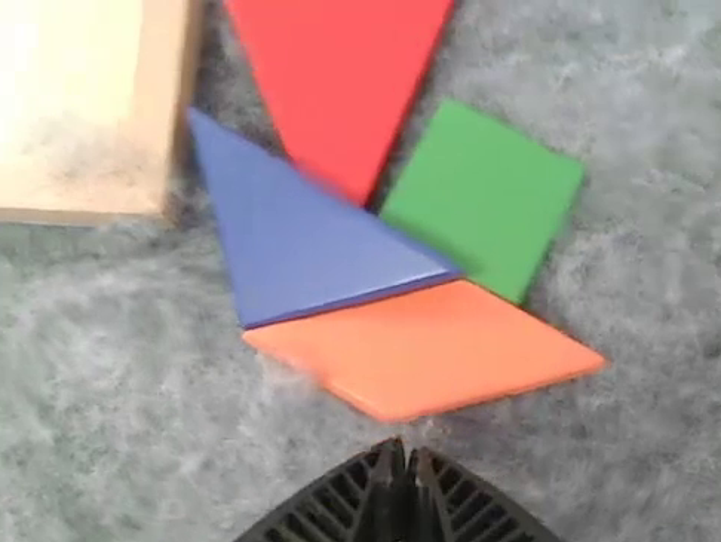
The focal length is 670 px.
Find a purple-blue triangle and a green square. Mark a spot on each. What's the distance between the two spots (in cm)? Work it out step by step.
Purple-blue triangle: at (297, 239), depth ≈ 13.5 cm
Green square: at (485, 195), depth ≈ 14.4 cm
Gap in the image plane ≈ 4.0 cm
Depth gap = 14.4 − 13.5 = 0.9 cm
Straight-line distance = √(gap in the image plane² + depth gap²) = √(4.0² + 0.9²) = 4.1 cm
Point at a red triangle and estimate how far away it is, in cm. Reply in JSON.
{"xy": [341, 76], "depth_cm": 14.8}
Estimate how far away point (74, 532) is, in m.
0.135
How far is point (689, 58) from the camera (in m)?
0.158
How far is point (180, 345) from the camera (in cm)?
14.2
